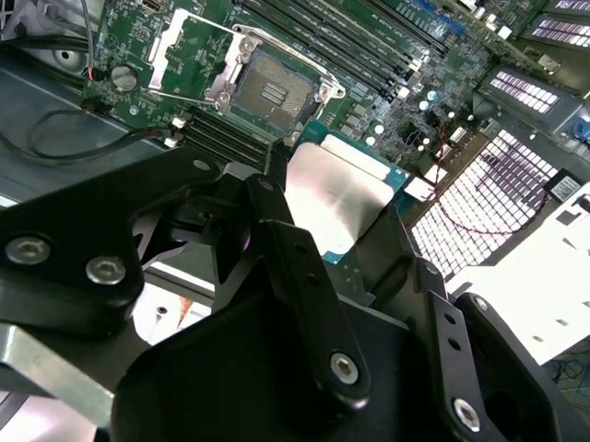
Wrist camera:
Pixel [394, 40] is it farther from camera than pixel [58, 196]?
yes
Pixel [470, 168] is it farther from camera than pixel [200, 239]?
yes
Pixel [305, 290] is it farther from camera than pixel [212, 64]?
no
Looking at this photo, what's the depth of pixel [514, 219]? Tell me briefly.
8.4 inches or so.
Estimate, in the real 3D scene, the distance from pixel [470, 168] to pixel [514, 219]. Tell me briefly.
I'd say 3.3 inches.
